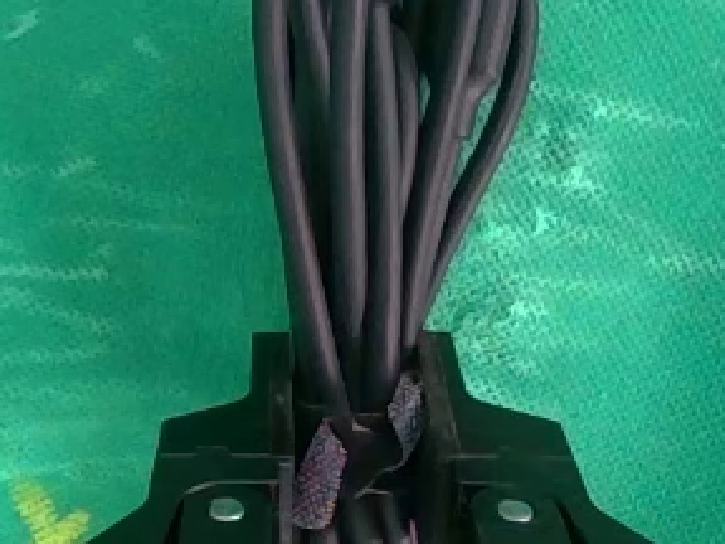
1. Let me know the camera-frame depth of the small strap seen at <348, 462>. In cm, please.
14.6
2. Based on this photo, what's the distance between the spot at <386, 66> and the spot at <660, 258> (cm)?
5.7
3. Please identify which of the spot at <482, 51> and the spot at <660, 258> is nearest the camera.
spot at <482, 51>
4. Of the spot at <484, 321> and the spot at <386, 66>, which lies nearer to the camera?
spot at <386, 66>
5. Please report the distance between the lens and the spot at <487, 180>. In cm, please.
15.3
